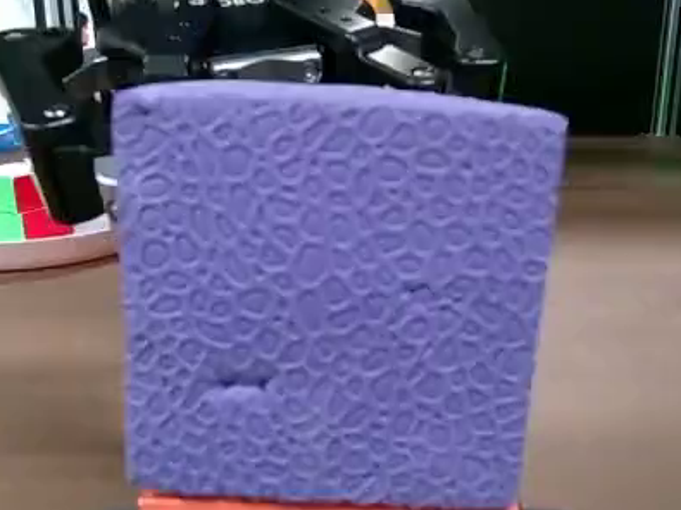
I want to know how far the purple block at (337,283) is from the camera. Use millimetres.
Roughly 89 millimetres from the viewpoint.
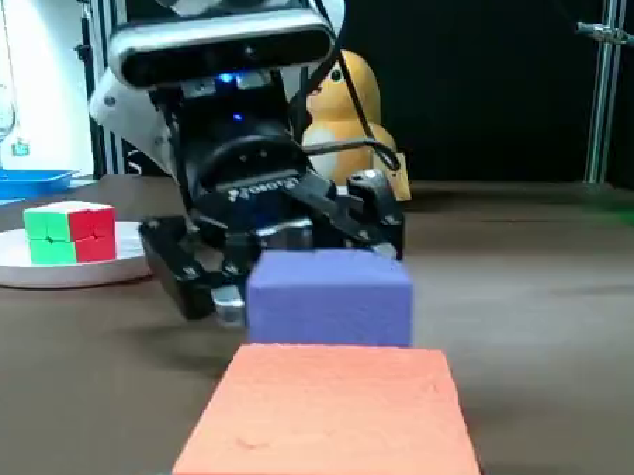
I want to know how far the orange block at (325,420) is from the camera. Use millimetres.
Roughly 128 millimetres from the viewpoint.
